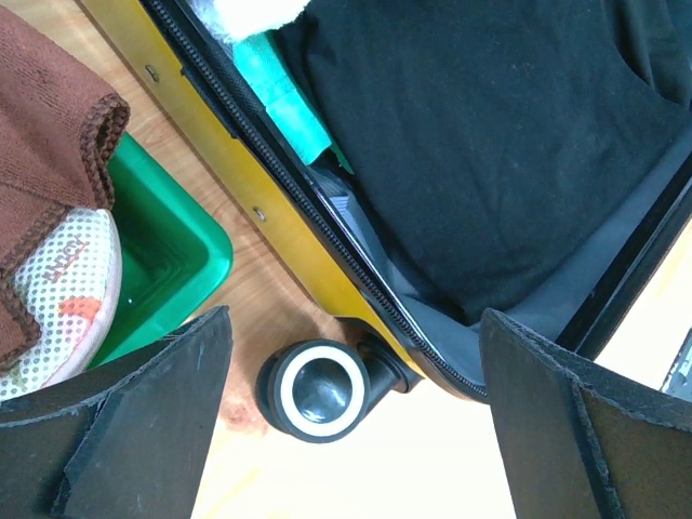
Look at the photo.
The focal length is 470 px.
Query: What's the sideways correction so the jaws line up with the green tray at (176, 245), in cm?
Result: Maybe 8.7 centimetres to the left.
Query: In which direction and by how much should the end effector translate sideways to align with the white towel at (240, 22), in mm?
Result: Should be 42 millimetres to the left.
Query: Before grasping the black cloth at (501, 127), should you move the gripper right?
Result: yes
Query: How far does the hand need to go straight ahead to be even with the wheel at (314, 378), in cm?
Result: About 2.7 centimetres.
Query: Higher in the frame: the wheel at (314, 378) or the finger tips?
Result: In the frame, the finger tips appear higher than the wheel at (314, 378).
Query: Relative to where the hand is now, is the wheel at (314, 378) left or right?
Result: Left for the wheel at (314, 378).
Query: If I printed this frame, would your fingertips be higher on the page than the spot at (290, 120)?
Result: No.
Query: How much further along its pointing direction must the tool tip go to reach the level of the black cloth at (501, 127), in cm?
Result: 17.2 centimetres.
